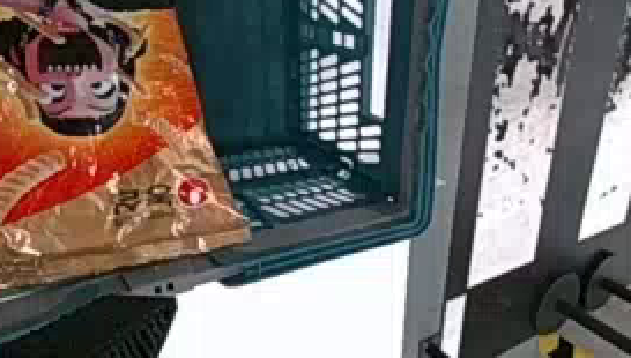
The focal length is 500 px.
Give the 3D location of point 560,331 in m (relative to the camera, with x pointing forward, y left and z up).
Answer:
(2.350, -1.186, -0.739)

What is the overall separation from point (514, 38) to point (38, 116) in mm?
1620

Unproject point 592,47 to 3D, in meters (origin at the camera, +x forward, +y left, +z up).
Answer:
(1.808, -1.070, 0.508)

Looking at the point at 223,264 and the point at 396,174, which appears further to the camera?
the point at 396,174

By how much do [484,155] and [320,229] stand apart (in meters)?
1.55

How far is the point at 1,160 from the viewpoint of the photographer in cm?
21.1

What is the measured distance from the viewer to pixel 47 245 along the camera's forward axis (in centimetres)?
21.9

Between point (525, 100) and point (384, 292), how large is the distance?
1412 mm

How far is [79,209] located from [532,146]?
185.2cm

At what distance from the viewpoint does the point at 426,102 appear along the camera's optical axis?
0.885ft

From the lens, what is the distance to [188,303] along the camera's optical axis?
16.87 inches

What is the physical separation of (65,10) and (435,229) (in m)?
1.59

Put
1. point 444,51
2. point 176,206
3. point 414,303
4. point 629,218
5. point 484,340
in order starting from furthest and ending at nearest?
point 629,218 → point 484,340 → point 414,303 → point 444,51 → point 176,206

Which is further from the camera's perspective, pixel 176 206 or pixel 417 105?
pixel 417 105

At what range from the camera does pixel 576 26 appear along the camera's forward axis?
1717mm

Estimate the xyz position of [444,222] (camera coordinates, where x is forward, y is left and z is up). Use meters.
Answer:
(1.725, -0.455, -0.152)

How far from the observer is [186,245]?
0.806 ft

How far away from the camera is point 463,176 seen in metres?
1.68

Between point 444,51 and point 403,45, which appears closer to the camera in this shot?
point 403,45

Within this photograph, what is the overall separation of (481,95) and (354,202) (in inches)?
55.77

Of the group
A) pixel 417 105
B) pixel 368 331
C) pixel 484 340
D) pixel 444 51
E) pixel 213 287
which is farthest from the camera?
pixel 484 340

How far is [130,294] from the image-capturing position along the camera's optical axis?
0.24 meters

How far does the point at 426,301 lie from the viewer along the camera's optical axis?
180.9 centimetres
